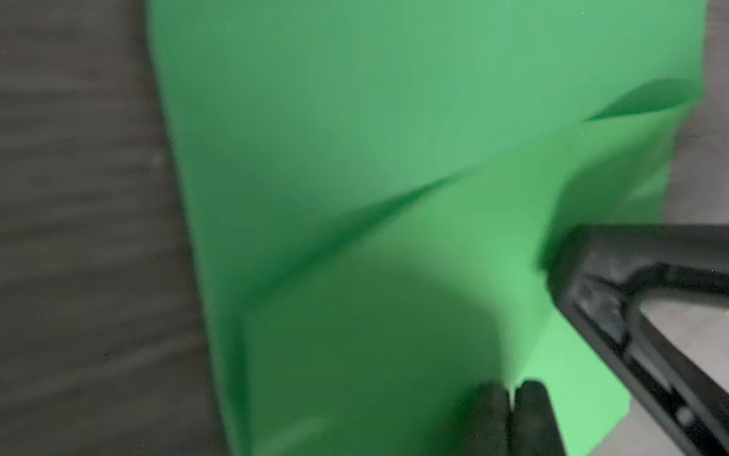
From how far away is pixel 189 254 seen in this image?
0.209ft

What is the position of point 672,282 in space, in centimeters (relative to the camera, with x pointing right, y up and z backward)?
(5.1, -0.9, -8.3)

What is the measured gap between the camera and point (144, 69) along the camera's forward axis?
5.2 centimetres

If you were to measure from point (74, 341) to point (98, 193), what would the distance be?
0.047ft

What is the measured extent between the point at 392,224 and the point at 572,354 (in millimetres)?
66

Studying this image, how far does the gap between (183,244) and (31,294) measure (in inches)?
0.47

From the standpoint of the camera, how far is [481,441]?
8.2 centimetres

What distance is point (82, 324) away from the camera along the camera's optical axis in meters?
0.062

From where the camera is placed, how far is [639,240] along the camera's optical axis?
81 mm

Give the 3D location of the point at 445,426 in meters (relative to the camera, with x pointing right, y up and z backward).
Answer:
(0.015, -0.031, -0.099)

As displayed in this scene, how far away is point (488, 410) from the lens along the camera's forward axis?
0.088 meters

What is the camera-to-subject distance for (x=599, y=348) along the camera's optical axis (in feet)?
0.289

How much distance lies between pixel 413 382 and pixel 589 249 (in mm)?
34

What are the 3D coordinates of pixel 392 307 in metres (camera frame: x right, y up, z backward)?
(0.005, -0.010, -0.080)

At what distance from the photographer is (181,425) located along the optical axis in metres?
0.074

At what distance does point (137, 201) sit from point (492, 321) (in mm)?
59

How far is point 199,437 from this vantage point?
0.248ft
